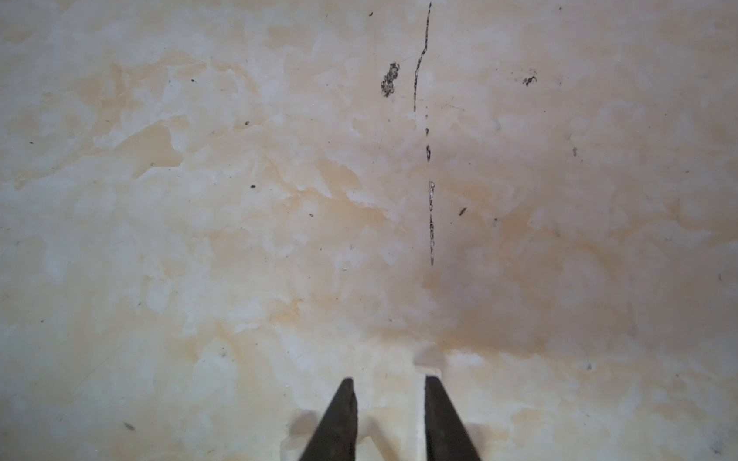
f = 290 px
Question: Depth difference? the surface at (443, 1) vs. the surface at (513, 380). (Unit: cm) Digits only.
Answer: 3.7

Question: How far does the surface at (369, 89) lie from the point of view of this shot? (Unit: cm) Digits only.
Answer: 17.2

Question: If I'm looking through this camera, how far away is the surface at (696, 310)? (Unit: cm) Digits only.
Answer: 13.2

